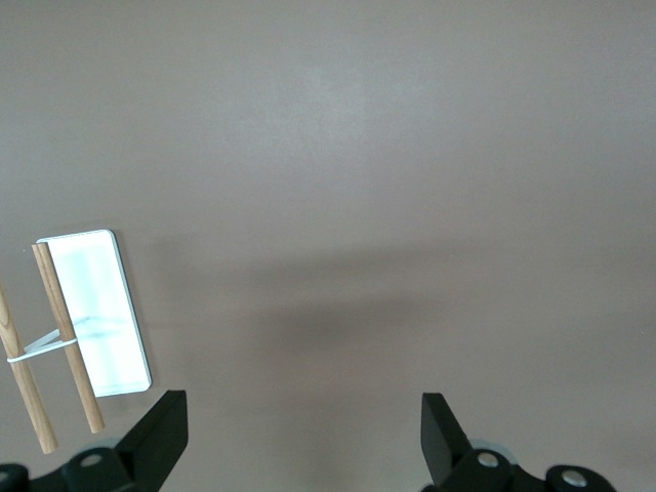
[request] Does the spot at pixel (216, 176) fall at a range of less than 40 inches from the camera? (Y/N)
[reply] Y
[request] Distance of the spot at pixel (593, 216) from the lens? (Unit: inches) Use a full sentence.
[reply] The distance from the camera to the spot at pixel (593, 216) is 20.8 inches.
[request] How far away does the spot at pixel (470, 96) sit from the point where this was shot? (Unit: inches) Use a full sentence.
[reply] The estimated depth of the spot at pixel (470, 96) from the camera is 19.5 inches.
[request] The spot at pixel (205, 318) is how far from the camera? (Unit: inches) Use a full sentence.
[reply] The camera sees the spot at pixel (205, 318) at a depth of 22.4 inches.
